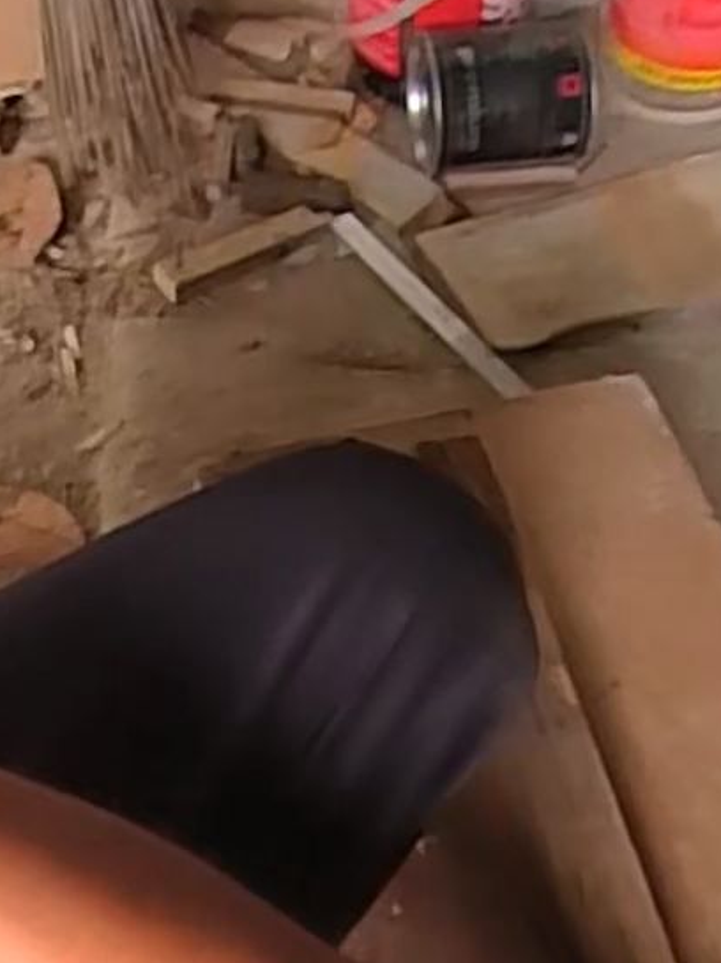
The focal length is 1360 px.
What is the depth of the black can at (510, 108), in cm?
107.3
